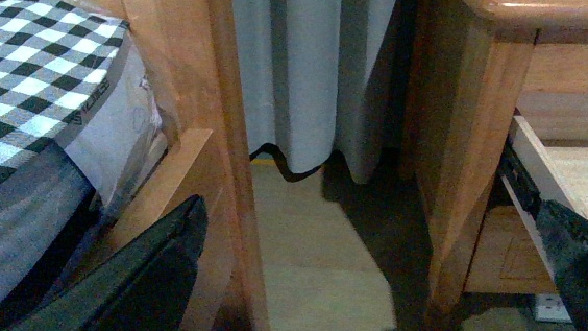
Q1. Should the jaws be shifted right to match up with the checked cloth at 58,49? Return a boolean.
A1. false

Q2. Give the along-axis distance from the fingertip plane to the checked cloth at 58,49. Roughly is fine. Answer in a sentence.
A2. The gripper's remaining advance to be level with the checked cloth at 58,49 is 16 cm.

